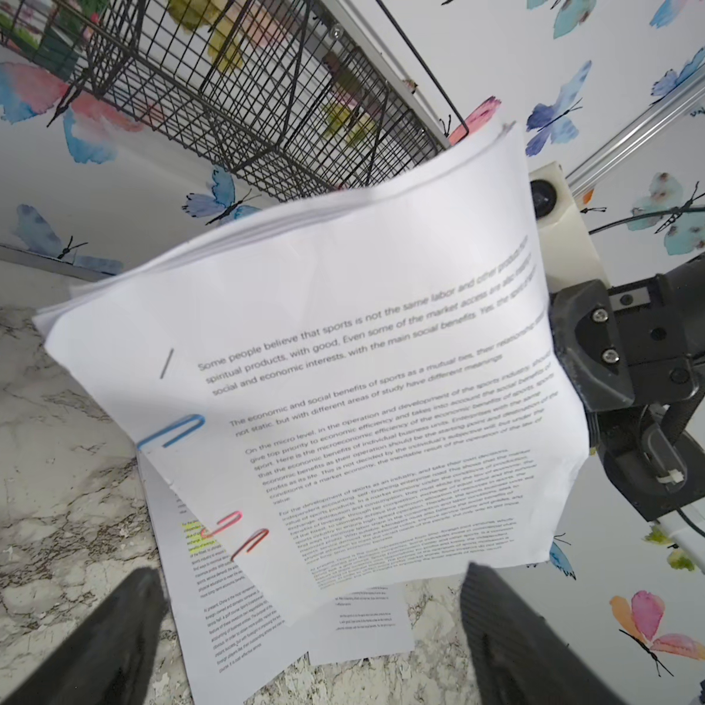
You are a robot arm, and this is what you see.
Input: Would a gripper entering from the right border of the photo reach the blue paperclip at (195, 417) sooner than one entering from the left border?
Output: No
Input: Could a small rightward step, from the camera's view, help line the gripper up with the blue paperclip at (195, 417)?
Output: No
